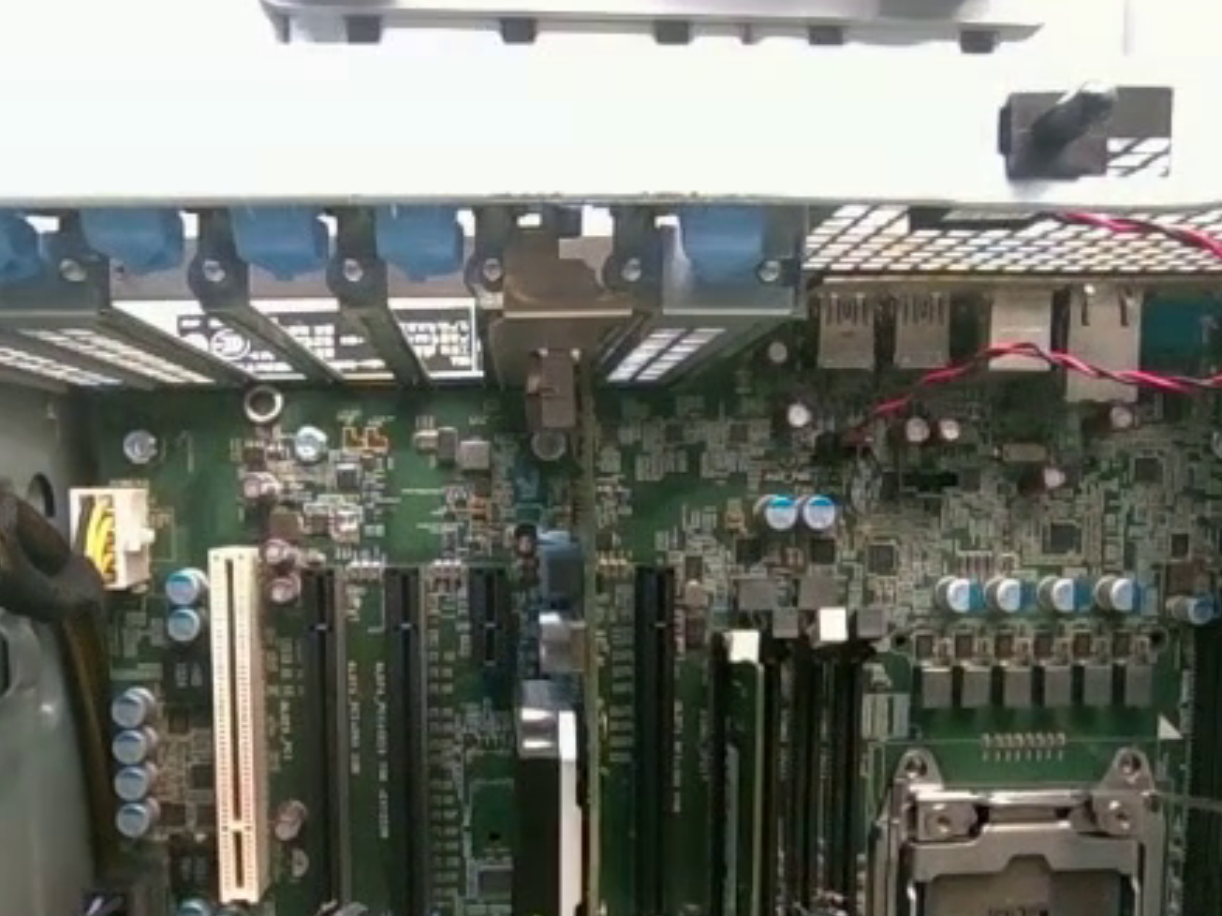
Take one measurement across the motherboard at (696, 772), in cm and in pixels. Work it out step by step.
True span ~ 27.2 cm
Endpoints: (117, 780), (1193, 766)
Span in pixels = sqrt((1193 - 117)**2 + (780 - 766)**2) = 1076 px
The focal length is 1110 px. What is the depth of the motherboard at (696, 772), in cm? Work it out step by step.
Depth = focal length * true span / span in pixels = 1110 * 27.2 / 1076 = 28.1 cm
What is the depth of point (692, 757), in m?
0.279
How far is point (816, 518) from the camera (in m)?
0.266
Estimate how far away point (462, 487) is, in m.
0.272
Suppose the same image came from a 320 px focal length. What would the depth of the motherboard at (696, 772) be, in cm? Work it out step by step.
Depth = focal length * true span / span in pixels = 320 * 27.2 / 1076 = 8.1 cm
